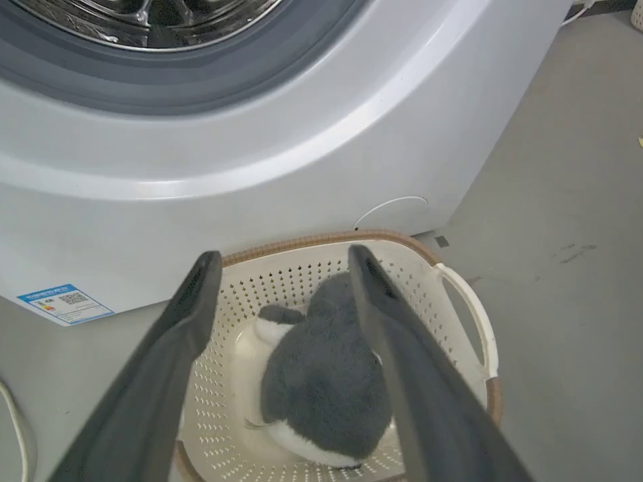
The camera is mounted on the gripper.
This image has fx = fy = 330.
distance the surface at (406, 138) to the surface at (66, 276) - 408 millimeters.
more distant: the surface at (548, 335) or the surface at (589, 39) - The surface at (589, 39).
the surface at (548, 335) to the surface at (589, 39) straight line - 853 millimeters.
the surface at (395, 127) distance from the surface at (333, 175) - 76 millimeters.
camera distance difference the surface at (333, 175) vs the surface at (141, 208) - 48 millimeters.
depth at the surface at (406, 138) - 338 millimeters.
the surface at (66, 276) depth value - 345 millimeters.
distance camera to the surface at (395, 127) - 319 millimeters.
